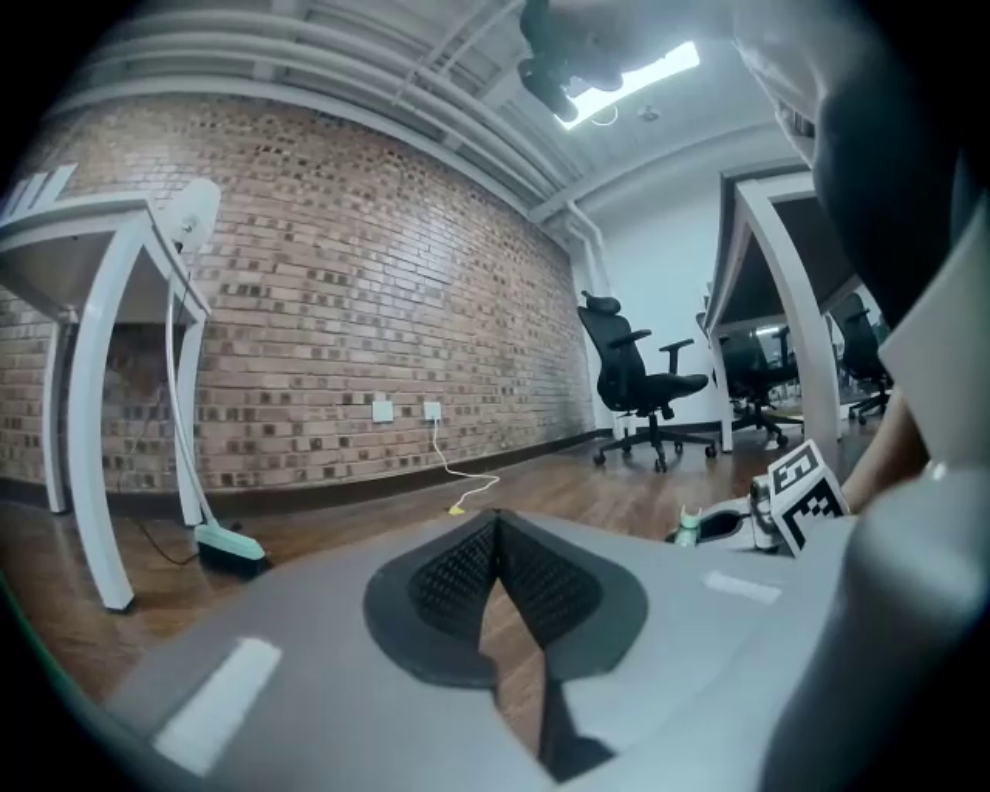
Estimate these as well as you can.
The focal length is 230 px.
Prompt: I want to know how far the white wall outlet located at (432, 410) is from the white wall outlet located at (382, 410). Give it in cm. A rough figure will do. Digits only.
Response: 25

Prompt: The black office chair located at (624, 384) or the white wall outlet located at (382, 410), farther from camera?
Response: black office chair

